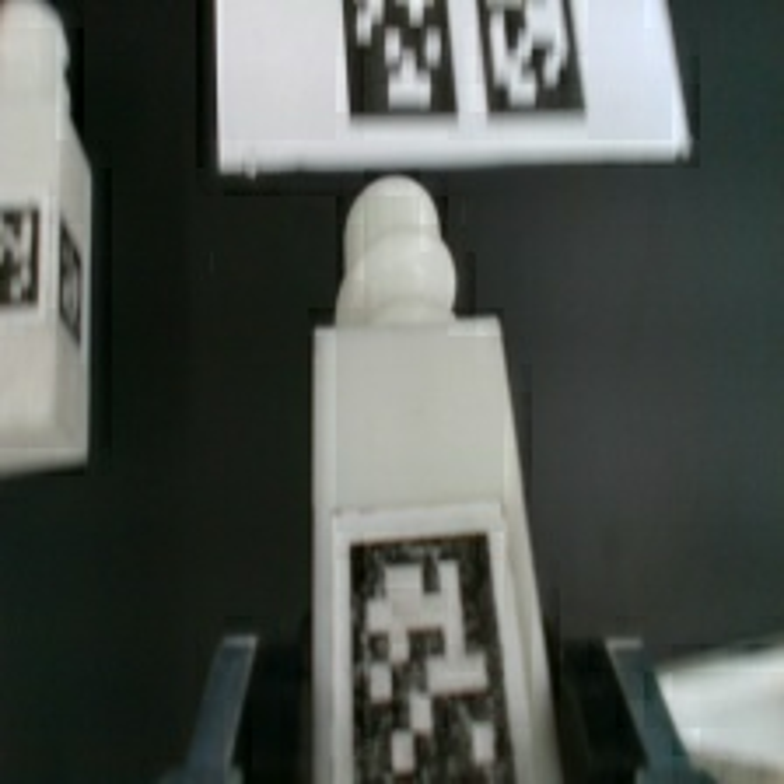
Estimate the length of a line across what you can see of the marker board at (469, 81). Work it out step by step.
Actual size ≈ 20.6 cm
Edges: (220, 87), (678, 76)
Size in pixels = √((678 - 220)² + (87 - 76)²) = 458 px
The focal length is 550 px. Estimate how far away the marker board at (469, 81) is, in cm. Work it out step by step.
Depth = focal length · actual size / size in pixels = 550 · 20.6 / 458 = 24.7 cm
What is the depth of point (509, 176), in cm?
23.5
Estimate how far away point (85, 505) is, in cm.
18.6
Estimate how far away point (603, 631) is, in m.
0.212
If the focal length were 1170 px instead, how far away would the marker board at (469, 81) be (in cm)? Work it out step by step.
Depth = focal length · actual size / size in pixels = 1170 · 20.6 / 458 = 52.6 cm
